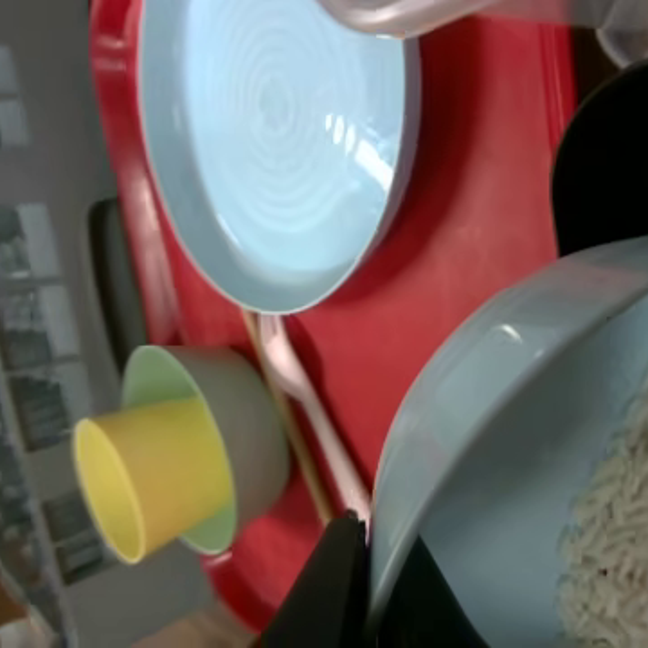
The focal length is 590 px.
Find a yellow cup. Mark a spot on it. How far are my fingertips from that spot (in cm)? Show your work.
Where the fingertips would meet: pixel (369, 537), depth ≈ 9.5 cm
Yellow cup: pixel (153, 474), depth ≈ 26.7 cm
Forward = object depth - fingertip depth = 26.7 - 9.5 = 17.2 cm
Right of the fingertips ≈ -9.9 cm
Down from the fingertips ≈ 3.5 cm
Total distance = √(forward² + right² + down²) = √(17.2² + (-9.9)² + 3.5²) = 20.2 cm
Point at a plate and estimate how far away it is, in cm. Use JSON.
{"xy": [278, 96], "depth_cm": 25.1}
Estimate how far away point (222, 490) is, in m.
0.29
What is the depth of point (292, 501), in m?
0.33
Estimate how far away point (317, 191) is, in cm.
24.9
